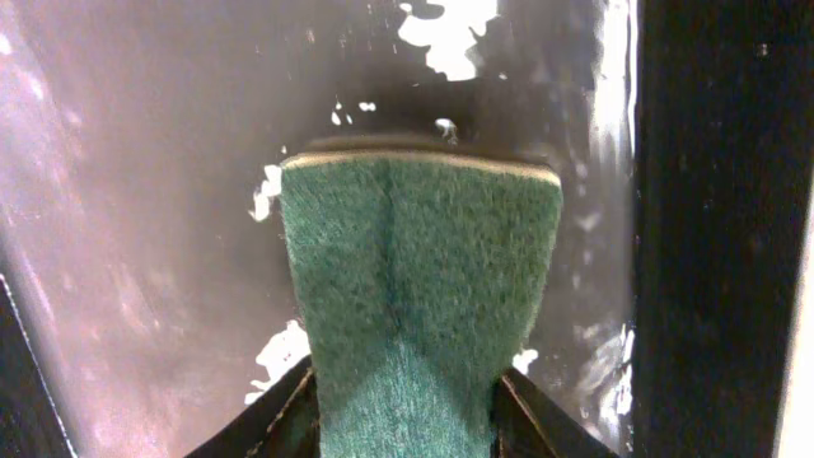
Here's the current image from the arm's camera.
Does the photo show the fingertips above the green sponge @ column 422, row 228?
No.
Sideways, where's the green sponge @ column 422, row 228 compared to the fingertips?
0.4 cm to the right.
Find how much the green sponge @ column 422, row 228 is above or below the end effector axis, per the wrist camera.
3.8 cm up.
